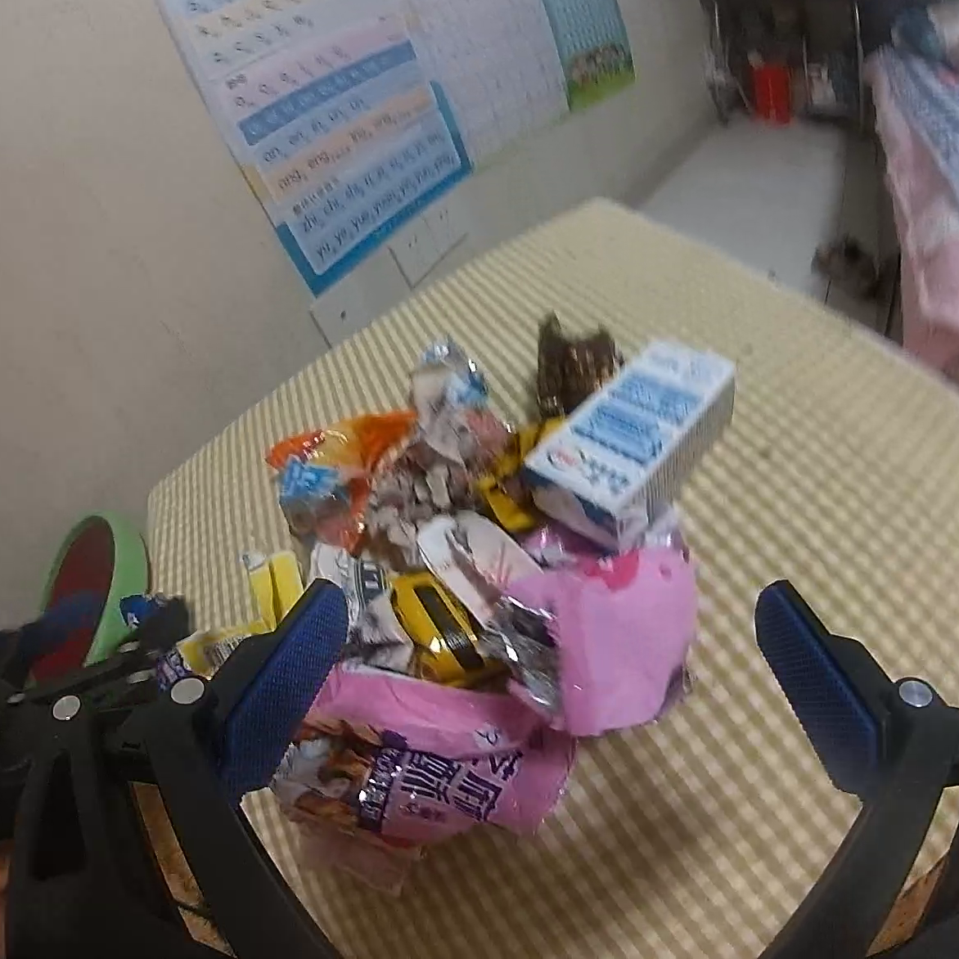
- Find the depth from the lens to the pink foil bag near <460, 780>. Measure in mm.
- The depth is 151 mm.
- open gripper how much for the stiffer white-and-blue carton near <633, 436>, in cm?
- The stiffer white-and-blue carton near <633, 436>: about 6.0 cm.
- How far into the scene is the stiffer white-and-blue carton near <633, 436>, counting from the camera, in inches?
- The depth is 8.8 in.
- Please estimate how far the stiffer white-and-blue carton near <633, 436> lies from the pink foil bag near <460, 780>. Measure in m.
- Straight line: 0.160 m.
